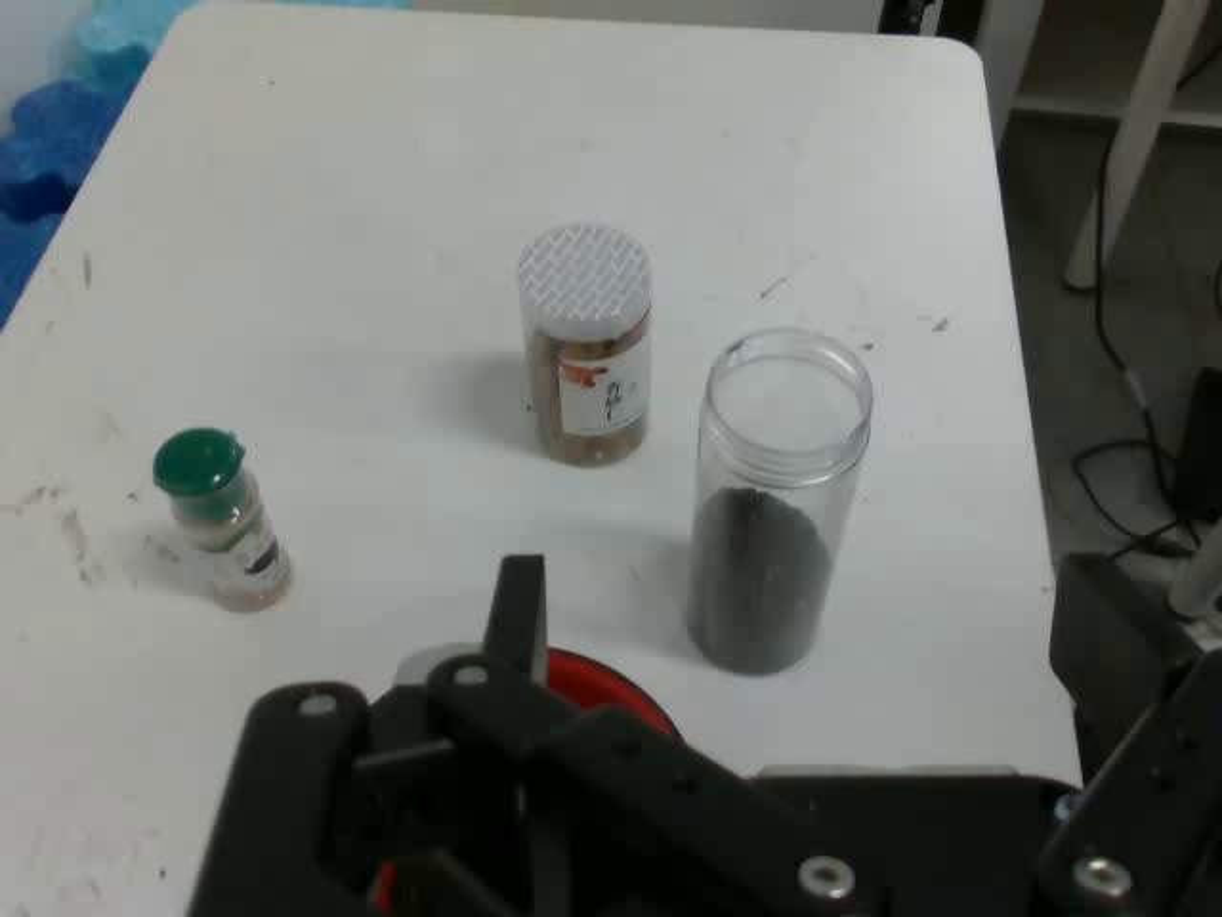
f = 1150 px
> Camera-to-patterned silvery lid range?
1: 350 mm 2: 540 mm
2
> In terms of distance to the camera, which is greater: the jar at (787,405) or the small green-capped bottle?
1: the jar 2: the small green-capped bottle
2
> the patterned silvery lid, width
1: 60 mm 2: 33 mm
1
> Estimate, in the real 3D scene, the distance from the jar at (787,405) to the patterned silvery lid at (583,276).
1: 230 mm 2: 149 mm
2
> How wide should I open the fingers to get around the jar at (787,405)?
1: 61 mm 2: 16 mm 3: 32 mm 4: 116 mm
1
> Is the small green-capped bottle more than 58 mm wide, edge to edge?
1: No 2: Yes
1
